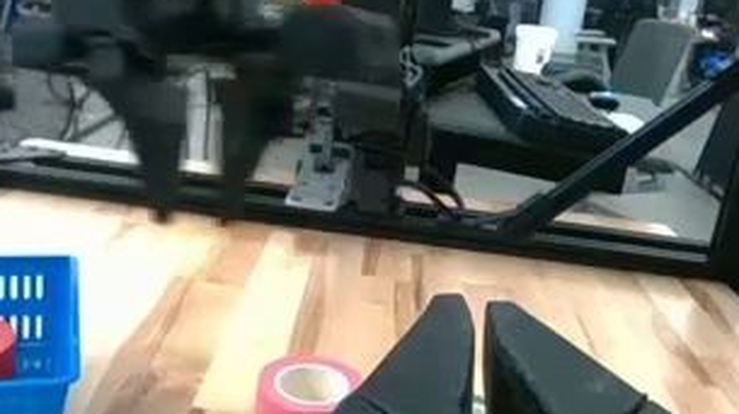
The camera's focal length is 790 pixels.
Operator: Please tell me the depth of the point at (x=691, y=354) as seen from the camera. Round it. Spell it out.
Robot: Sixty-seven centimetres
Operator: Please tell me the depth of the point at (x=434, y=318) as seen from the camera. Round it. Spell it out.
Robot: Ten centimetres
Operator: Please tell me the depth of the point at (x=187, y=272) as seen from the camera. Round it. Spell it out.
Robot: Seventy centimetres
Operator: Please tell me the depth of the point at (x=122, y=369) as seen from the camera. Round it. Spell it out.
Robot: Fifty-three centimetres
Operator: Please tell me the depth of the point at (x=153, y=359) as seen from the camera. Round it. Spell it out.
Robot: Fifty-five centimetres
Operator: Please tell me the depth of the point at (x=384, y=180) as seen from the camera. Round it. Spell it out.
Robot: Eighty-five centimetres
